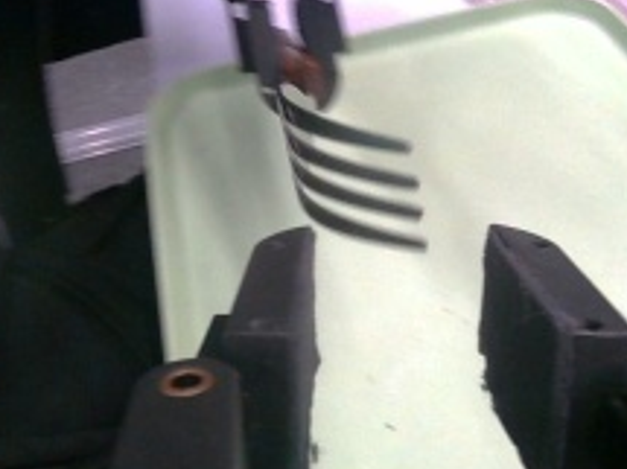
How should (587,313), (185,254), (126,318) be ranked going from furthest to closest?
(126,318) > (185,254) > (587,313)

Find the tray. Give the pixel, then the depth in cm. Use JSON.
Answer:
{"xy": [602, 158], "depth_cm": 29.3}

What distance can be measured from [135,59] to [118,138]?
0.943 ft

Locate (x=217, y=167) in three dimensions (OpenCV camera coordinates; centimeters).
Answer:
(-4.8, -3.4, 32.3)

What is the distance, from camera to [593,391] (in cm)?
7.2

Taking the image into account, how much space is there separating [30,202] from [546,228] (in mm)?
416

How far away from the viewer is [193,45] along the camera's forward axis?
39.8cm

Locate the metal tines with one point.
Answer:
(354, 170)

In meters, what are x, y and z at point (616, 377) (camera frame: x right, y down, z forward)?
(0.035, 0.017, 0.071)

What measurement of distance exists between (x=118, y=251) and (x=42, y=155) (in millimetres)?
168

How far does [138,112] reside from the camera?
154.5cm

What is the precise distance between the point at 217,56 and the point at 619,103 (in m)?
0.23

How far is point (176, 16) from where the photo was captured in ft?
1.38

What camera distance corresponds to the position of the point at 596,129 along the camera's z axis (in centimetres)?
30.6

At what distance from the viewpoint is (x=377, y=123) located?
32.9 cm

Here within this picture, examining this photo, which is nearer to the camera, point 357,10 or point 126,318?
point 126,318

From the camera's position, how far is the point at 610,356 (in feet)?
0.23

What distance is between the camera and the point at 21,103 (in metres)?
0.47
